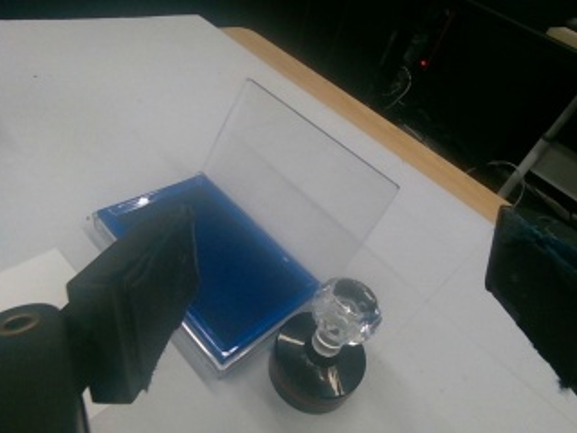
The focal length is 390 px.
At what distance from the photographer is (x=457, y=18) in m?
1.752

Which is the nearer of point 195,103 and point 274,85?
point 195,103

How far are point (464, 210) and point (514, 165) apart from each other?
4.733ft

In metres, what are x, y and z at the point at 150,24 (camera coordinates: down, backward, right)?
(-0.256, -0.531, -0.183)

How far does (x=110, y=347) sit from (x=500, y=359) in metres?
0.283

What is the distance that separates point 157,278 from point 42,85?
383 mm

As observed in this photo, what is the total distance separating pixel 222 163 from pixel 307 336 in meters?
0.149

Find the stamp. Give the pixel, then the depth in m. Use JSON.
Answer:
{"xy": [323, 354], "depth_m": 0.205}

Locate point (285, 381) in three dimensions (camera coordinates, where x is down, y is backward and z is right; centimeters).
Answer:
(8.7, -20.7, -0.1)

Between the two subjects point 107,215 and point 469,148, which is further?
point 469,148

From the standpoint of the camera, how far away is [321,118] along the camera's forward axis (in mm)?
462

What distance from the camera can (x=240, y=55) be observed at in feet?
1.746

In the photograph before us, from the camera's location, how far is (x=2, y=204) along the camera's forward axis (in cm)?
26.8

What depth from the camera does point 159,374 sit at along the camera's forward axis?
21.2cm

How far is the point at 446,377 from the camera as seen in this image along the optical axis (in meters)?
0.248

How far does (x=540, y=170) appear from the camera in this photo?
4.998 ft

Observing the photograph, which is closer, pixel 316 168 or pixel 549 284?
pixel 549 284

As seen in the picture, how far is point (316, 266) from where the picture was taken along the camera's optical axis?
26.9 centimetres
